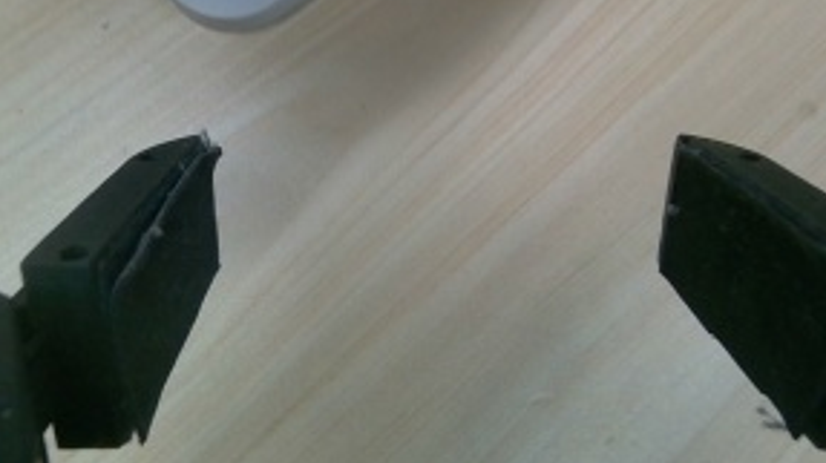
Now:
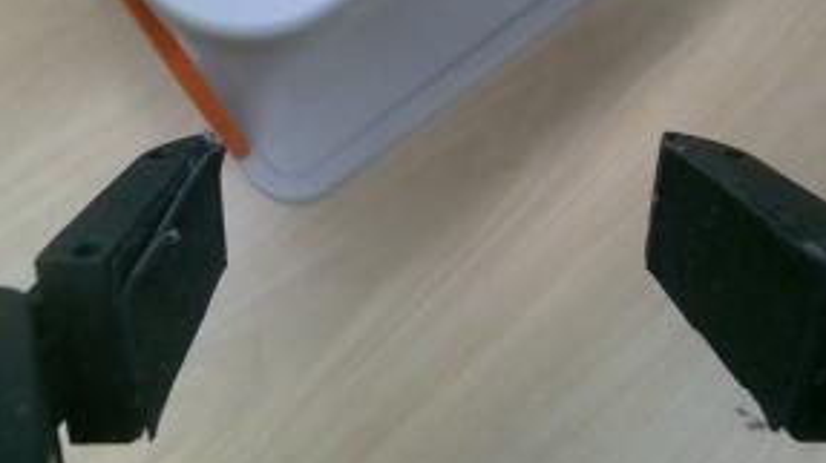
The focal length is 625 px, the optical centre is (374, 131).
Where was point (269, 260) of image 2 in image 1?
[208, 103]
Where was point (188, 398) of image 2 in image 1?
hidden
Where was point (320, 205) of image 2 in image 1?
[279, 30]
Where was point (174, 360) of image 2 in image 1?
on the gripper
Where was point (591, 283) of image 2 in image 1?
[648, 133]
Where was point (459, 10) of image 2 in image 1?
out of view
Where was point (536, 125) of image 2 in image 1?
out of view
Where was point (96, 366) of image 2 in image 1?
on the gripper
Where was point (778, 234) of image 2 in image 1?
on the gripper
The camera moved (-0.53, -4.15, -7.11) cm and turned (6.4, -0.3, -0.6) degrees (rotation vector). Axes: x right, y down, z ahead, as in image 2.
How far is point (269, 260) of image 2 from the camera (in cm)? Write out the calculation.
In image 1: (208, 103)
Lens distortion: small
Without the rotation = (208, 103) rotated by (-6.4, 0.3, 0.6) degrees = (211, 171)
Parallax in y = 171 - 260 = -89 px
Pixels from centre = 171 - 131 = 40 px
Depth = (focal length * move down - pixels from centre * move ahead) / parallax = (625 * (-4.15) - 40 * (-7.11)) / (-89) = (-2593.75 - (-284.4)) / (-89) = -2309.35 / (-89) = 25.9 cm
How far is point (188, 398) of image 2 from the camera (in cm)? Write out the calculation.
In image 1: hidden, so can't triangulate
Depth: about 24.1 cm
